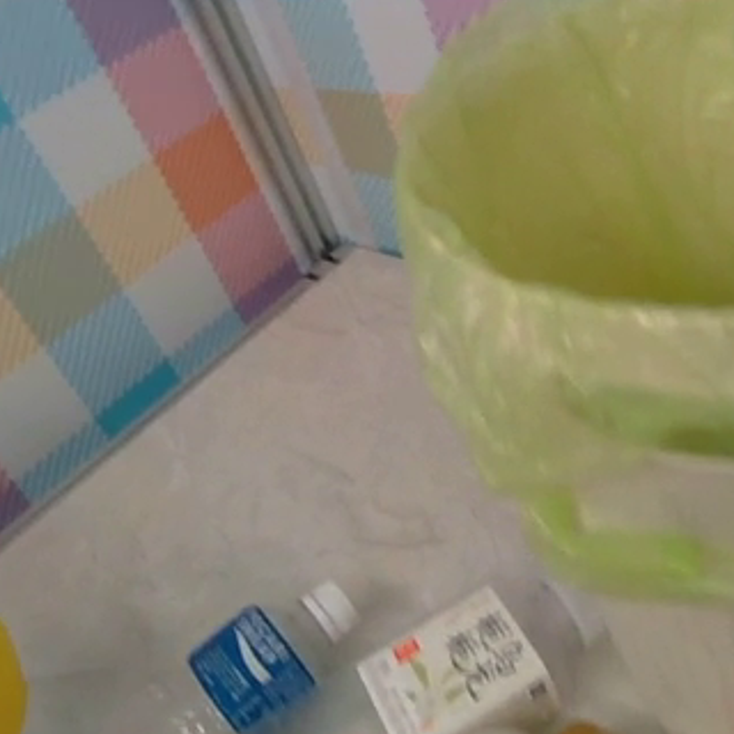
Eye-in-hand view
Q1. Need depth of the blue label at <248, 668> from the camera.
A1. Roughly 47.1 centimetres.

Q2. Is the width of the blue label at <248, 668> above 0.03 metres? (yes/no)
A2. Yes.

